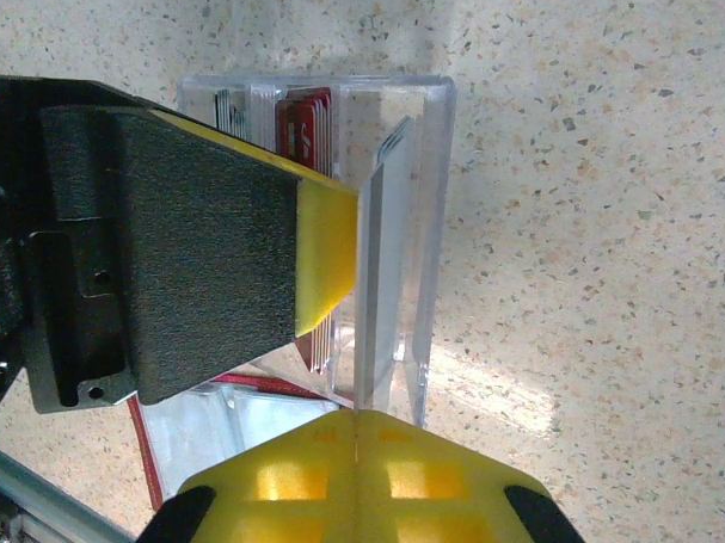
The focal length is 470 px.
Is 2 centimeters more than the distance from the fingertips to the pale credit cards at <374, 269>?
no
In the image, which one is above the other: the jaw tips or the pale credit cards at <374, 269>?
the pale credit cards at <374, 269>
